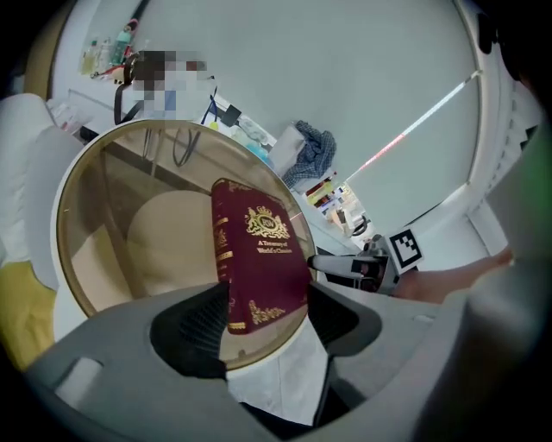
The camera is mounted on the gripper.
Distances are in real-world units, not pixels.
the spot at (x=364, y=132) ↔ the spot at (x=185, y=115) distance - 963 millimetres
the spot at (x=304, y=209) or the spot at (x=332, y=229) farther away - the spot at (x=332, y=229)
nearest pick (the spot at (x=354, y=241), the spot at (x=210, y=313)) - the spot at (x=210, y=313)
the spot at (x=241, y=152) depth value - 496 millimetres
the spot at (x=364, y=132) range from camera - 631 millimetres
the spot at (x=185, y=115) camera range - 381 millimetres
